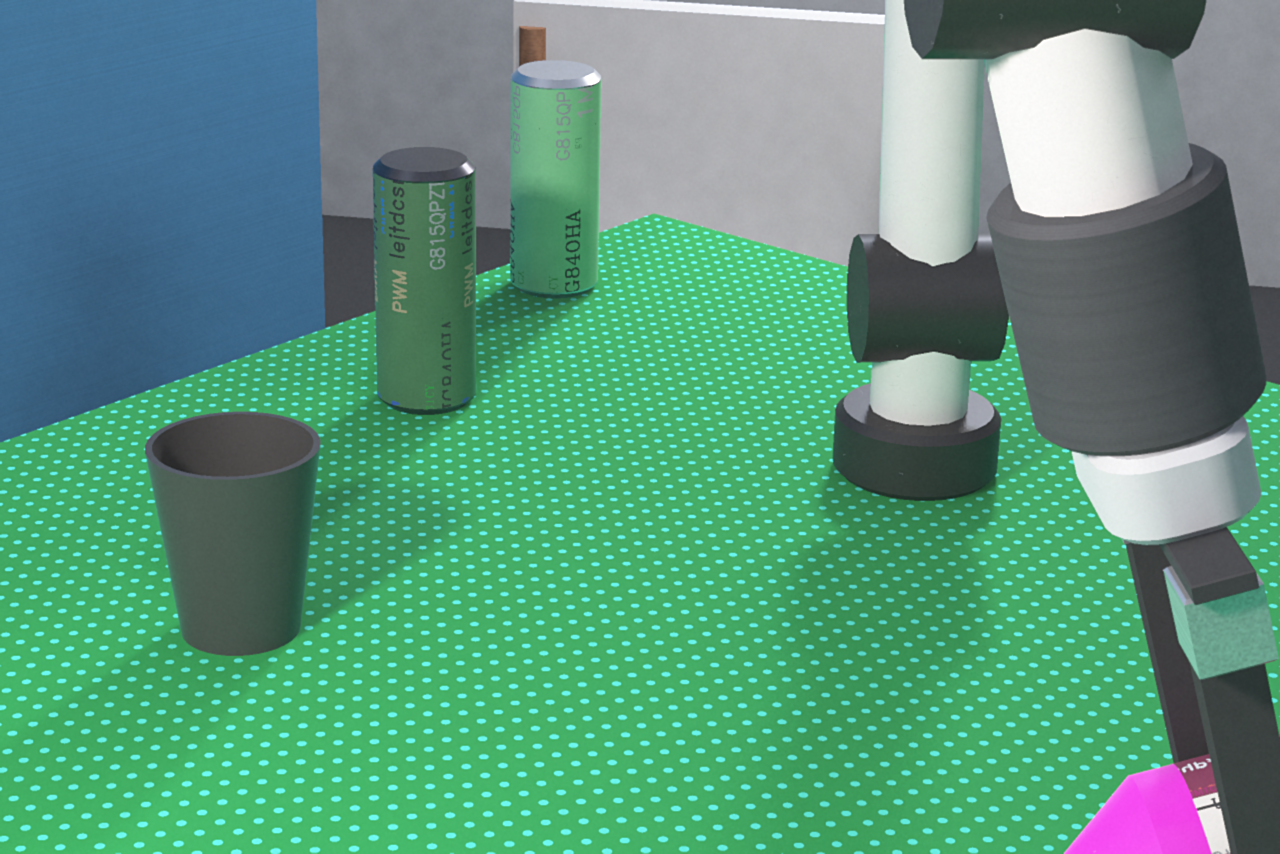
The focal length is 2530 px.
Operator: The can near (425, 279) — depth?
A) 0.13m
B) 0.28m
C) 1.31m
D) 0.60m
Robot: C
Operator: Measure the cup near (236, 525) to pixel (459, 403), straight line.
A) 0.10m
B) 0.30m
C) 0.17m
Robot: B
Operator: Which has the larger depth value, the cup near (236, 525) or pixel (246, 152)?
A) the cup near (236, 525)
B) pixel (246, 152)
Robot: B
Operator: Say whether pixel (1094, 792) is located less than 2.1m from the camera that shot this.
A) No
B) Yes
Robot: B
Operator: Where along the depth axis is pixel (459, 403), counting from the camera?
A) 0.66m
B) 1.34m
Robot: B
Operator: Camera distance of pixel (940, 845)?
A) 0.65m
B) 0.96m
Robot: B
